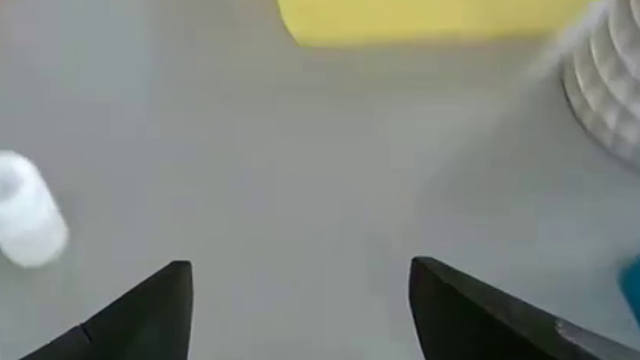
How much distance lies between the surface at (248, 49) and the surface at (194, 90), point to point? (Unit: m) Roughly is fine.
0.05

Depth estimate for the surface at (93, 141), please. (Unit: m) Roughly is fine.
0.28

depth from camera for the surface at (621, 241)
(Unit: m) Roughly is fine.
0.33

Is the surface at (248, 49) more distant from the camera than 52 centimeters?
no

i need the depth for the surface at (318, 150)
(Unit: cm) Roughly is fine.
31

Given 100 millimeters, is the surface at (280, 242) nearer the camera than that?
no

